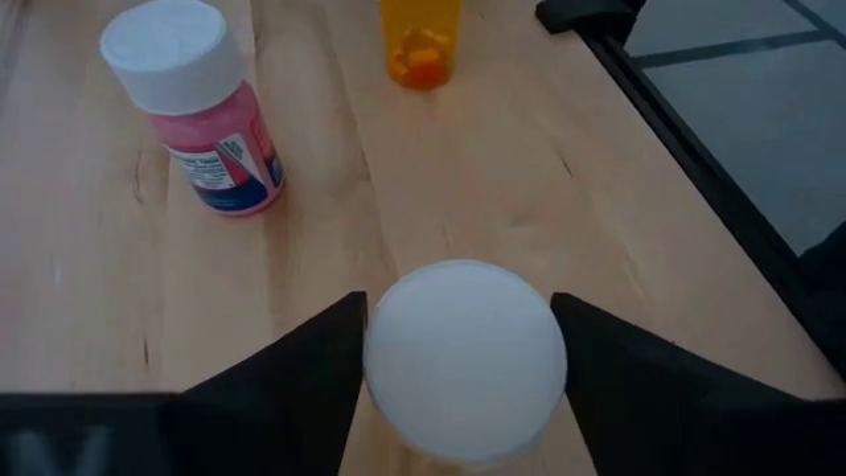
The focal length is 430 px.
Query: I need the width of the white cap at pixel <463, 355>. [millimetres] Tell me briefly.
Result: roughly 43 millimeters
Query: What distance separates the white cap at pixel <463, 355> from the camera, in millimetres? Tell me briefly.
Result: 91 millimeters or so.
